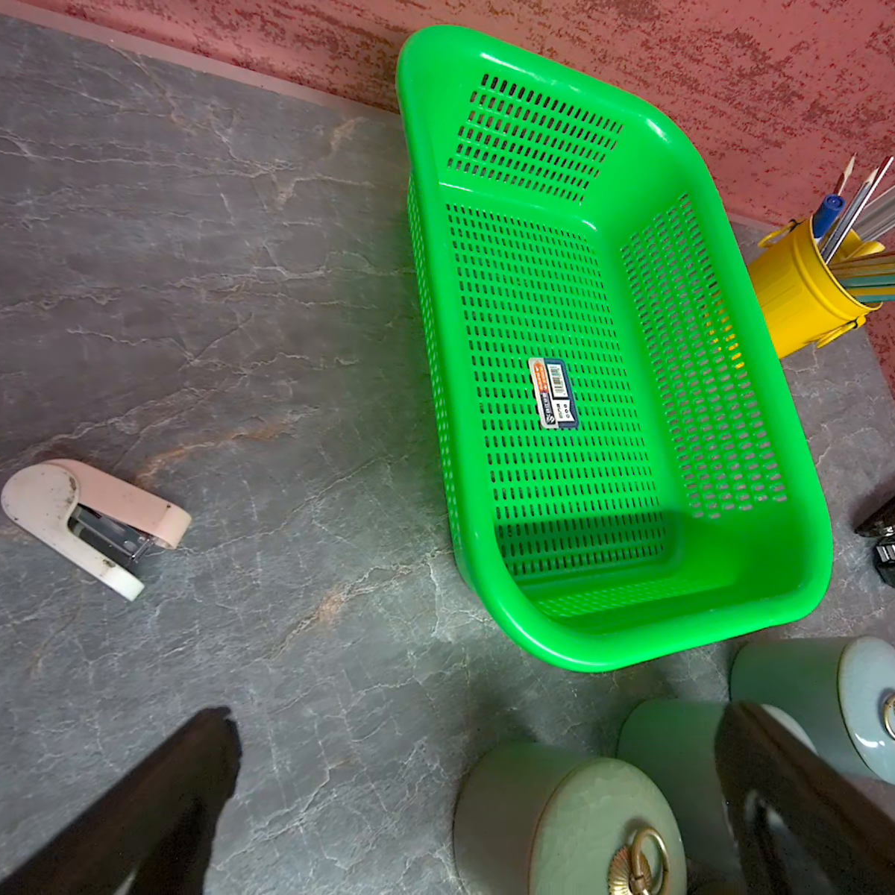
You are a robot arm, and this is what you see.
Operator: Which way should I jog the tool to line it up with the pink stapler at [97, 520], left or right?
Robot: Left for the pink stapler at [97, 520].
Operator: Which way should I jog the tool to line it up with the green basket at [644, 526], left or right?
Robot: Right for the green basket at [644, 526].
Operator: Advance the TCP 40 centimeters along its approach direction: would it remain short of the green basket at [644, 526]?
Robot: no
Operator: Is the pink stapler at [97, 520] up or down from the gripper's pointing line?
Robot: It's down.
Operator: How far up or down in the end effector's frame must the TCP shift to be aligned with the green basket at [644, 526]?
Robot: Move the gripper 14.0 centimeters down.
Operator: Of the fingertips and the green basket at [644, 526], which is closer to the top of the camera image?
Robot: The green basket at [644, 526] is closer to the top edge than the fingertips.
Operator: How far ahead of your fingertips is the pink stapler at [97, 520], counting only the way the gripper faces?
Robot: About 12.5 centimeters.
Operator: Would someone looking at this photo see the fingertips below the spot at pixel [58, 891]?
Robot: No.
